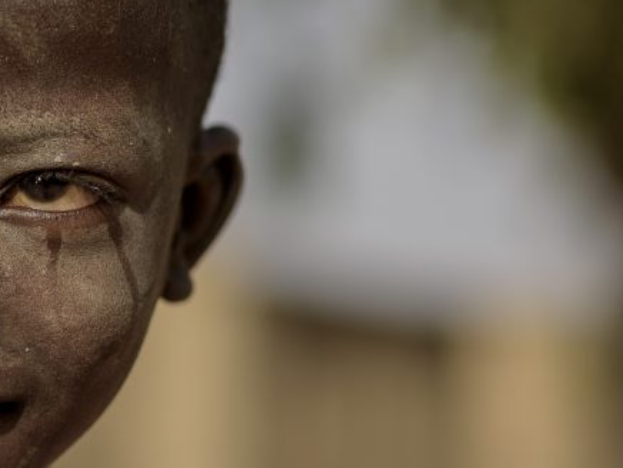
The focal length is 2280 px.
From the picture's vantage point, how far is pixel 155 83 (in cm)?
149

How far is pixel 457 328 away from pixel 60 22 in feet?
73.5

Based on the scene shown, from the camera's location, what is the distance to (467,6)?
8.50 m

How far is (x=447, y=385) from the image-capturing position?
2311cm

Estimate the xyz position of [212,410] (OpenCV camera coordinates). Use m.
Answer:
(-0.56, 1.00, 13.09)

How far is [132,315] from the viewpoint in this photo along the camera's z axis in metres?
1.49

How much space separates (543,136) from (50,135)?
8797 mm

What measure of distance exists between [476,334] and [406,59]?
16426mm

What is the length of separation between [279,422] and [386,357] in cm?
332

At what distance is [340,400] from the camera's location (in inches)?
767

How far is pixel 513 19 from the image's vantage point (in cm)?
721

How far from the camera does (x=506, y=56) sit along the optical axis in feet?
24.0

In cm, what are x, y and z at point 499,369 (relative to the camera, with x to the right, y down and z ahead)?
(200, 147, 2533)

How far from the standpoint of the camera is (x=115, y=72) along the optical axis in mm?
1450

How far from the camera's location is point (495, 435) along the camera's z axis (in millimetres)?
25371

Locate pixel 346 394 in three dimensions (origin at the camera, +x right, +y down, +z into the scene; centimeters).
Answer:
(29, 136, 1965)

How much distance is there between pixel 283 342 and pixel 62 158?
16863 mm

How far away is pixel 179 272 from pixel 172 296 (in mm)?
21
